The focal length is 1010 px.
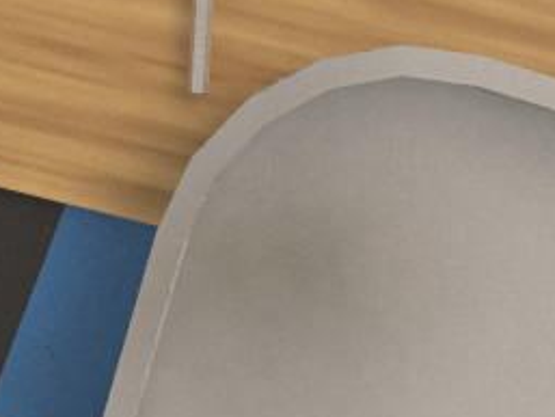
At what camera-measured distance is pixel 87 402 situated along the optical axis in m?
0.169

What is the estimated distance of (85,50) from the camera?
0.158 m

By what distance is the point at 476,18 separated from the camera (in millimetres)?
157

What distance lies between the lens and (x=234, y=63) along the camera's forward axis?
15.8 cm
